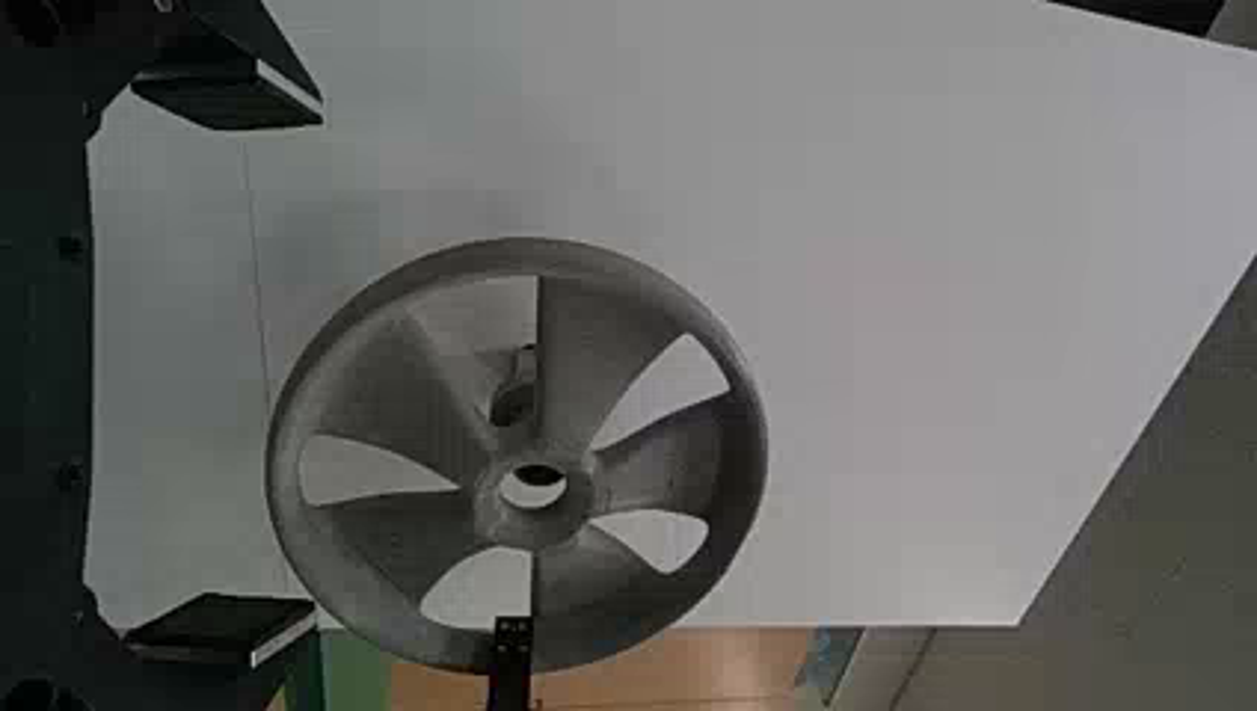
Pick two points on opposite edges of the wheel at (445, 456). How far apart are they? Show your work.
True span ≈ 27.0 cm
Opposite edges: (268, 456), (766, 456)
Span in the image = 766 - 268 = 498 px
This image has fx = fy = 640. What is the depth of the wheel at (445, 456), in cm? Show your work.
Depth = focal length · true span / span in the image = 640 · 27.0 / 498 = 34.7 cm
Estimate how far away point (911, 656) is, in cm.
202.1
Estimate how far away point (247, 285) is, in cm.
43.0
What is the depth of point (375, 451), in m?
0.506
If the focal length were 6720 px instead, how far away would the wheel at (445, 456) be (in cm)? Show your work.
Depth = focal length · true span / span in the image = 6720 · 27.0 / 498 = 364.3 cm
